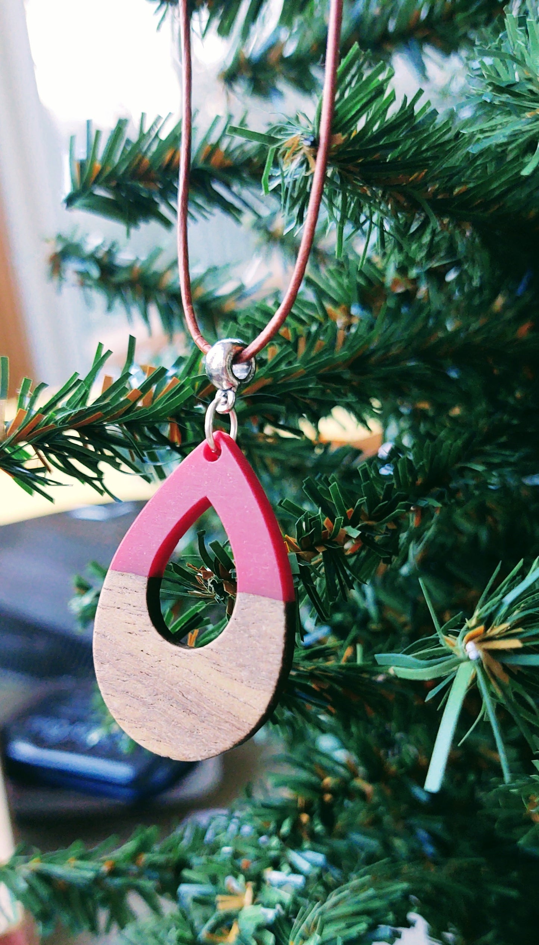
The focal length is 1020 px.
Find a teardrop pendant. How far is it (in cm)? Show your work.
Position in the image: (221, 667)
Edges: (175, 758), (224, 435)
Size in the image = √((224 − 175)² + (758 − 435)²) = 327 px
Actual size ≈ 3.7 cm
Depth = focal length × actual size ÷ size in the image = 1020 × 3.7 ÷ 327 = 11.5 cm
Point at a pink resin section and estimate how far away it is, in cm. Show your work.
Position in the image: (229, 508)
Edges: (146, 504), (282, 540)
Size in the image = √((282 − 146)² + (540 − 504)²) = 141 px
Actual size ≈ 1.6 cm
Depth = focal length × actual size ÷ size in the image = 1020 × 1.6 ÷ 141 = 11.6 cm
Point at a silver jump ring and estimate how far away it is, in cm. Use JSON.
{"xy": [210, 422], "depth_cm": 12.1}
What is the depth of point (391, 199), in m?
0.12
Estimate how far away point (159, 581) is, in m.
0.12
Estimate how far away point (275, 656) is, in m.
0.11
